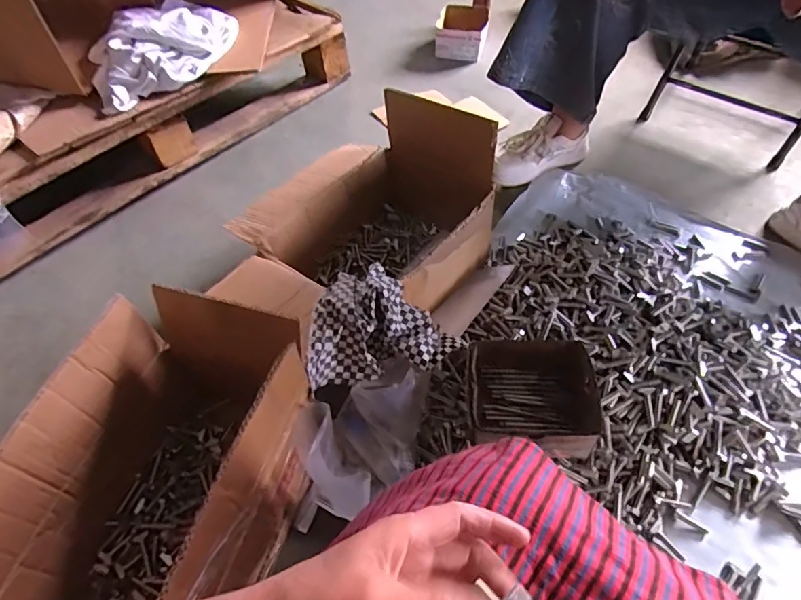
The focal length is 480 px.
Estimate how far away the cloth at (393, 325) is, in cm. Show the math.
Edges: (307, 343), (466, 344)
Physical span ~ 22.5 cm
Span in the image = sqrt((466 - 307)**2 + (344 - 343)**2) = 159 px
Distance from the camera = focal length * physical span / span in the image = 480 * 22.5 / 159 = 67.9 cm
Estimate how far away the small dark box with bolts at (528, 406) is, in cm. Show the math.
Edges: (471, 399), (600, 399)
Physical span ~ 16.8 cm
Span in the image = 600 - 471 = 129 px
Distance from the camera = focal length * physical span / span in the image = 480 * 16.8 / 129 = 62.5 cm
